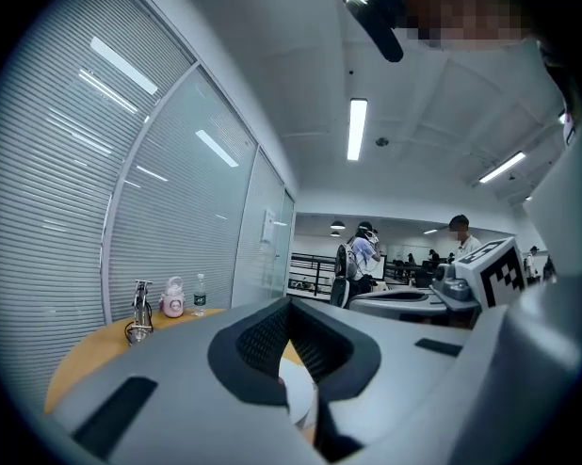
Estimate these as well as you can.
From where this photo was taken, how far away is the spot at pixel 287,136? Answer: 205.2 centimeters
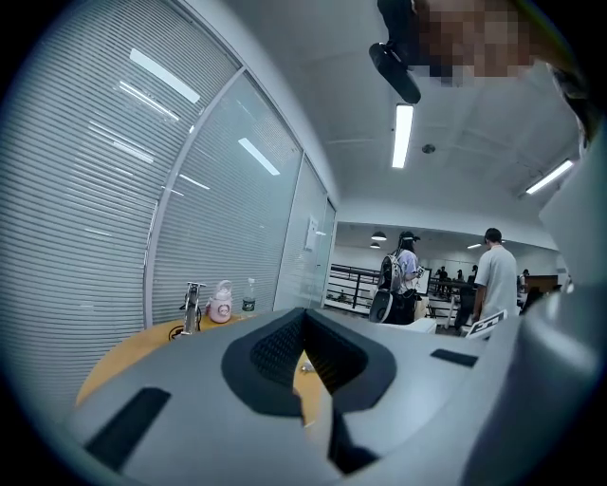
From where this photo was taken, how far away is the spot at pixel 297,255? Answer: 173.7 centimeters
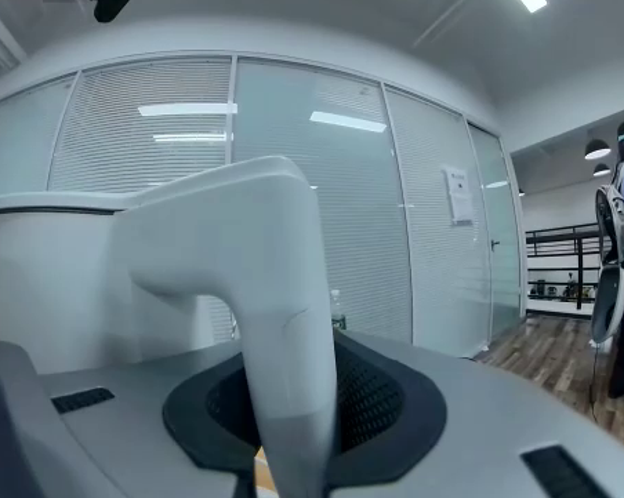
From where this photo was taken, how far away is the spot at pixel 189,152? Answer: 88.2 centimeters
